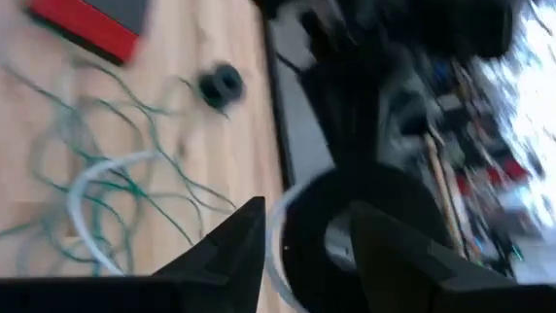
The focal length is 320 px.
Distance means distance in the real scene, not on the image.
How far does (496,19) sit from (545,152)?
318.9 cm

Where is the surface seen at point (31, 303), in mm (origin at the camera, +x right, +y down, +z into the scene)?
(-27, 16, 35)

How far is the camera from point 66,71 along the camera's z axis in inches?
12.96

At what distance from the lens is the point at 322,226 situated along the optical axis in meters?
0.139

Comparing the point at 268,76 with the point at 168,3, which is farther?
the point at 268,76

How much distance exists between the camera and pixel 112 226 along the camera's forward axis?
32.3cm

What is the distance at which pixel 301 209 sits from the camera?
141mm

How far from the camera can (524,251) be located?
7.452ft

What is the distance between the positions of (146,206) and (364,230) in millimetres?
325

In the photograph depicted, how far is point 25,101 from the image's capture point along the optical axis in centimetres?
29.2

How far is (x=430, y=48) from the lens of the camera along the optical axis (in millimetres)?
186

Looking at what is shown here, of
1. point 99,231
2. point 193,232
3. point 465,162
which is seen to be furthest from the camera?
point 465,162

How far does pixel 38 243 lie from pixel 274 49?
551 millimetres

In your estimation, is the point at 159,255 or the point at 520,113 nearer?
the point at 159,255

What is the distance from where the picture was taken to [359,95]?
170 millimetres

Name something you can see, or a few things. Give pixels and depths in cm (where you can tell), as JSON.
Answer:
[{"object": "spool", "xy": [310, 226], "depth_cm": 13.9}, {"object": "small black ring", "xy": [222, 83]}]

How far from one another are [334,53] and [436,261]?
12.8 cm

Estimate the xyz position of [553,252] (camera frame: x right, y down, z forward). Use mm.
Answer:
(2048, 712, 2290)
